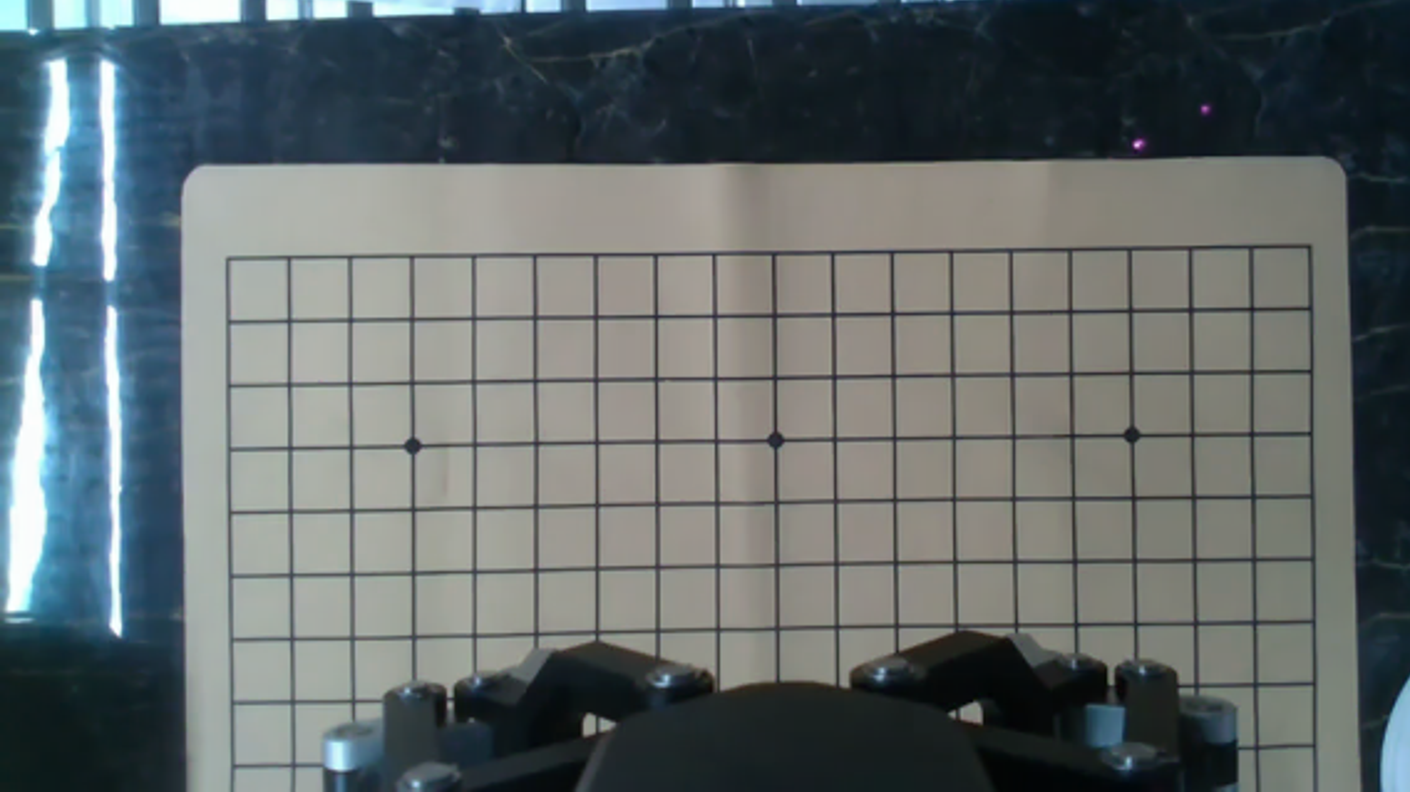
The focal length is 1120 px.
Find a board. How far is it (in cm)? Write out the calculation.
Position in the image: (743, 212)
Endpoints: (187, 482), (1349, 473)
Apparent size = sqrt((1349 - 187)^2 + (482 - 473)^2) = 1162 px
Physical size ≈ 43.8 cm
Distance = focal length * physical size / apparent size = 1120 * 43.8 / 1162 = 42.2 cm
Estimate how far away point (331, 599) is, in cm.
42.1
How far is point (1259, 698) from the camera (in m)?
0.428
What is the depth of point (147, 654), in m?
0.420
